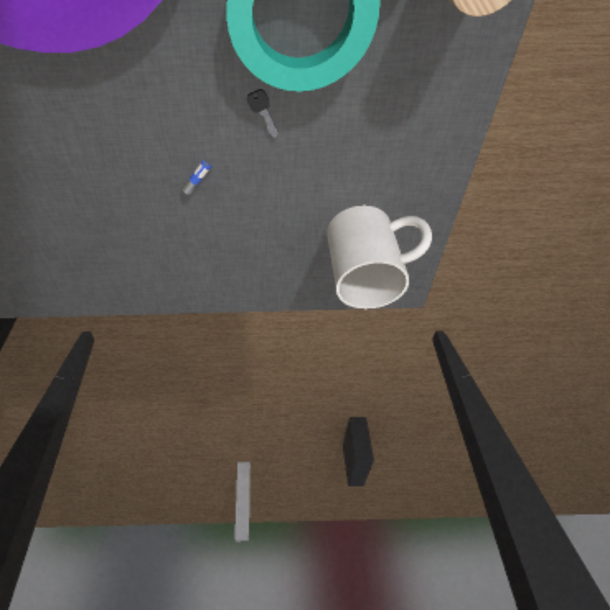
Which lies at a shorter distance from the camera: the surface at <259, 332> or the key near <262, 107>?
the key near <262, 107>

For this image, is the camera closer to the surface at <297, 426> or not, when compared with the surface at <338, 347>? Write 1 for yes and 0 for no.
0

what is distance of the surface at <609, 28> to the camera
3.4 feet

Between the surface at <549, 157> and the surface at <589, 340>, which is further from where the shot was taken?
the surface at <589, 340>

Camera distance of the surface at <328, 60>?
1.1 feet

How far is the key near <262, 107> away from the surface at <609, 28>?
3.8 feet

